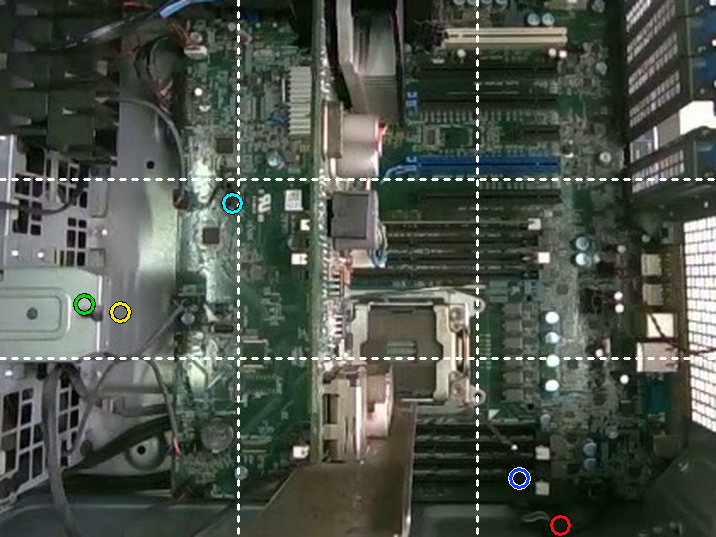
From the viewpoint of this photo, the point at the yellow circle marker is 0.451 m away.
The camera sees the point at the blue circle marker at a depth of 0.410 m.
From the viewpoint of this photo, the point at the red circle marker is 0.381 m away.
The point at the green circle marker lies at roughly 0.359 m from the camera.
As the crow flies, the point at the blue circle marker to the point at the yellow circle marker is 0.273 m.
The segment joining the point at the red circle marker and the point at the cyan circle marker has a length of 0.273 m.
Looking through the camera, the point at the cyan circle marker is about 0.432 m away.
